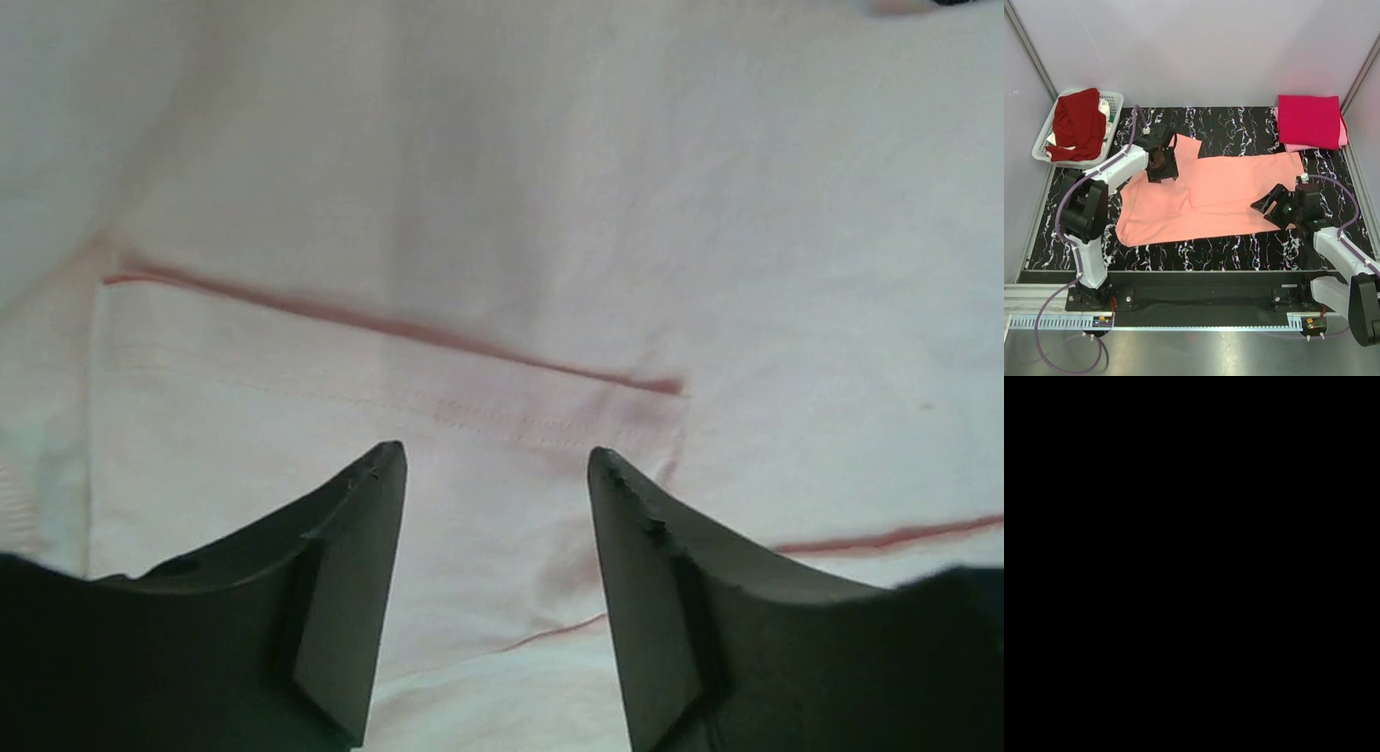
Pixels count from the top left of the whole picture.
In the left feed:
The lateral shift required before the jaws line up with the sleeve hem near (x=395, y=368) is 0.032 metres to the left.
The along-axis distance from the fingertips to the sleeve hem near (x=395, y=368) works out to 0.043 metres.
